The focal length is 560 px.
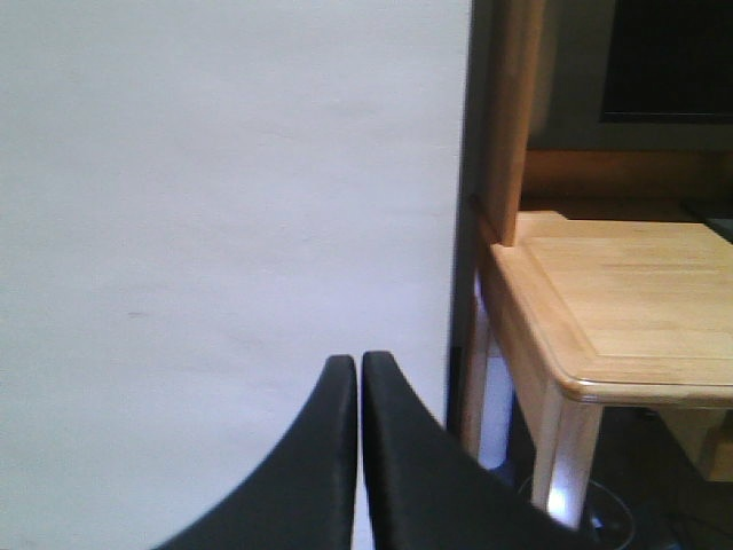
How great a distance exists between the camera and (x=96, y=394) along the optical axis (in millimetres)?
913

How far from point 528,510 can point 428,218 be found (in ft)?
2.319

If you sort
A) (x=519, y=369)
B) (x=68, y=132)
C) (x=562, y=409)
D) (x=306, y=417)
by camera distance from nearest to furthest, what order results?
(x=306, y=417) → (x=562, y=409) → (x=519, y=369) → (x=68, y=132)

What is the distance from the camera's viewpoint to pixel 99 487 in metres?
0.996

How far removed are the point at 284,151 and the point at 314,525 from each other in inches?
27.61

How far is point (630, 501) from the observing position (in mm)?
1131

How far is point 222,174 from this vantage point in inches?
29.76

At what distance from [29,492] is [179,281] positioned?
21.15 inches

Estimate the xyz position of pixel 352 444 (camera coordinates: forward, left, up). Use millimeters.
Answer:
(86, 0, -29)

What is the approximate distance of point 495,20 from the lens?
2.697 ft

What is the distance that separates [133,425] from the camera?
935 mm

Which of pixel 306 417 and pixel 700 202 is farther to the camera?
pixel 700 202

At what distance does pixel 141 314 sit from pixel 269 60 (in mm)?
421

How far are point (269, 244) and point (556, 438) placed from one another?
44.0 cm

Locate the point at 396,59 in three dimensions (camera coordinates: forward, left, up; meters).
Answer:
(0.686, -0.052, 0.231)

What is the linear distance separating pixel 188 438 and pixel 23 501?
0.359 m

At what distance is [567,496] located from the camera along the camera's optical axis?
1.858ft

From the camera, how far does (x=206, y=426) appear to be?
92.8 centimetres

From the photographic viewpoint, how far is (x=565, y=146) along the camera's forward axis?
38.03 inches

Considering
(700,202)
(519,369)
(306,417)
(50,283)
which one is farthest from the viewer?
(700,202)

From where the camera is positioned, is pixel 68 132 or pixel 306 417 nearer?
pixel 306 417

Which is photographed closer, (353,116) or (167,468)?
(353,116)

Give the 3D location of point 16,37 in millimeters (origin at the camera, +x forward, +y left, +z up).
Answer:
(696, 412, 260)
